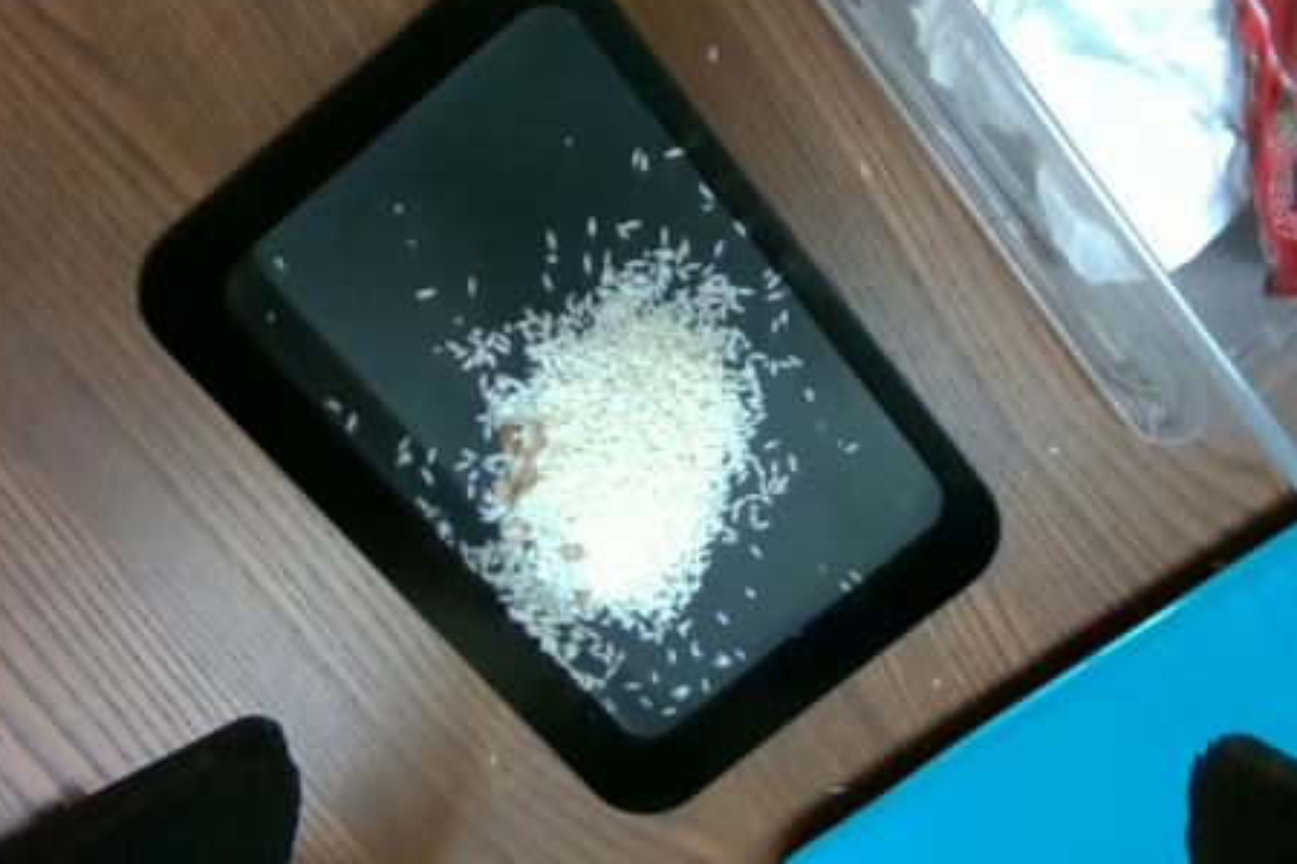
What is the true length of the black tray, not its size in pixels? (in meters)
0.295
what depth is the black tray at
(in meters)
0.341
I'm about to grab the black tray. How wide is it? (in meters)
0.206
